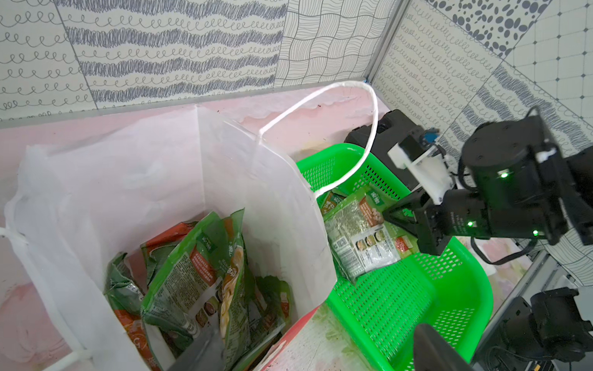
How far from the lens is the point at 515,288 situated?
0.531m

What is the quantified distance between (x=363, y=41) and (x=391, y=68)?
0.451 feet

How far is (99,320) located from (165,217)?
18.8 cm

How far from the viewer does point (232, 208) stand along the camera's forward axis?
1.101 ft

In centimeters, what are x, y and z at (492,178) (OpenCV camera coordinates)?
(18.4, -0.5, 22.6)

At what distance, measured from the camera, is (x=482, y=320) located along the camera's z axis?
0.369 metres

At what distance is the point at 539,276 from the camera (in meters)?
0.567

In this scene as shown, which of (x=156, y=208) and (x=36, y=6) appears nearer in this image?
(x=156, y=208)

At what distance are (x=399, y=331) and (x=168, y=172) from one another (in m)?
0.421

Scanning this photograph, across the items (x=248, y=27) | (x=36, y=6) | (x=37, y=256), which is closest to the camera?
(x=37, y=256)

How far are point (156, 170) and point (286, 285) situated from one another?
0.169 metres

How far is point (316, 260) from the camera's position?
21.2cm

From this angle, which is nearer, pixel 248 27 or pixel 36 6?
pixel 36 6

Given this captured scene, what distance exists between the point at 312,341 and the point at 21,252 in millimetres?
350

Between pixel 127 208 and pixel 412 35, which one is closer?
pixel 127 208

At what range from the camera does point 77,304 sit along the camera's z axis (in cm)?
15.8

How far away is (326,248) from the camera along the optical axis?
0.192 metres

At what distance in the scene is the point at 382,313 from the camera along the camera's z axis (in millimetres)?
436

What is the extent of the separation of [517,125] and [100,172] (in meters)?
0.375

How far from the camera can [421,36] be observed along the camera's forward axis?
2.518 feet

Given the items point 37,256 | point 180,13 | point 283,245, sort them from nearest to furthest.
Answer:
point 37,256 < point 283,245 < point 180,13

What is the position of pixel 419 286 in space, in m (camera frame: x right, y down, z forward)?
(0.241, 0.186, 0.480)

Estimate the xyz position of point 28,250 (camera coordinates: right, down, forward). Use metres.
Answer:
(-0.150, 0.035, 0.159)
